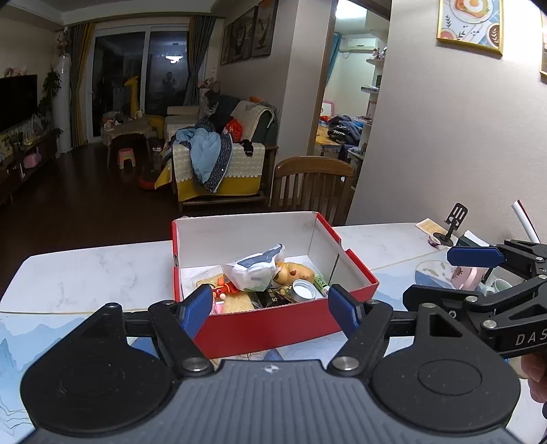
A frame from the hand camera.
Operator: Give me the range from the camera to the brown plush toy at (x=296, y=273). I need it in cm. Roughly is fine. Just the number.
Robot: 41
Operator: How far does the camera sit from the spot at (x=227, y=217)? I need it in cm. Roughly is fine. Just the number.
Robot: 44
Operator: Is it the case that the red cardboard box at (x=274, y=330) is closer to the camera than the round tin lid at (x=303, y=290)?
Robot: Yes
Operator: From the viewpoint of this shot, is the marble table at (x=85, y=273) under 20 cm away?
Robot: No
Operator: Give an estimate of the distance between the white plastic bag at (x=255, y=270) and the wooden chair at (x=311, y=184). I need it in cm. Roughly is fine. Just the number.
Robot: 101
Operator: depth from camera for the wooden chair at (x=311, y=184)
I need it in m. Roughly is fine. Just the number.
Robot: 1.29
